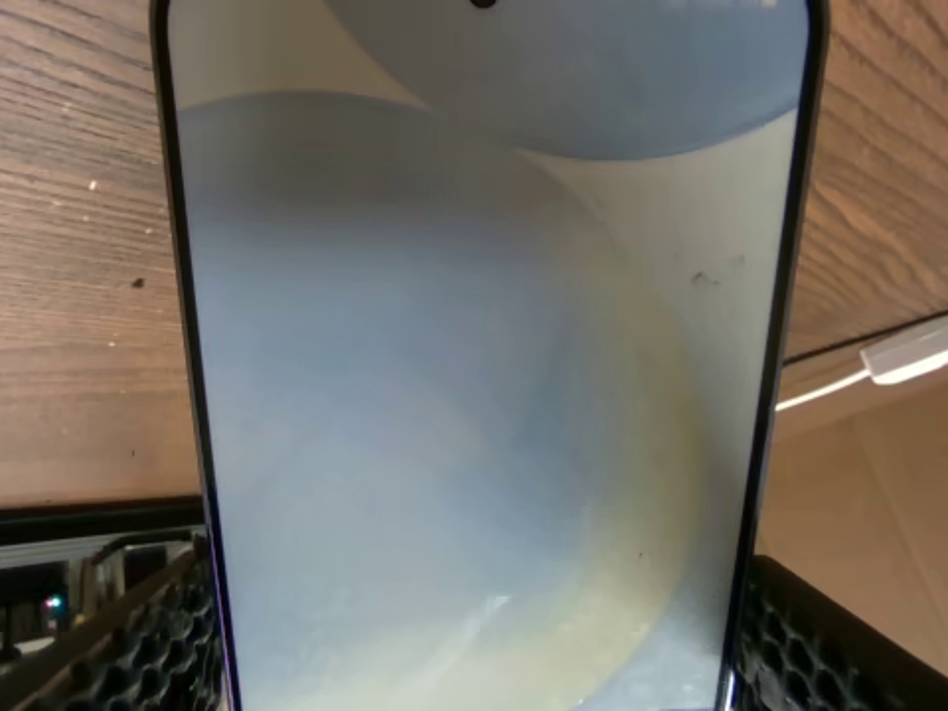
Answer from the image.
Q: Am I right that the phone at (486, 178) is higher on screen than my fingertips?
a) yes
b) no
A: a)
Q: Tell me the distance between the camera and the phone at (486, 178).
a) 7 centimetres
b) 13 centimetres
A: a)
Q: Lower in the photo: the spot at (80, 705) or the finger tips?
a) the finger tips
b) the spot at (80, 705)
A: b)
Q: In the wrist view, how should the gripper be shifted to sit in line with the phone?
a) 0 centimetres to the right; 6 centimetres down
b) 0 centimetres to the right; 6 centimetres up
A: b)
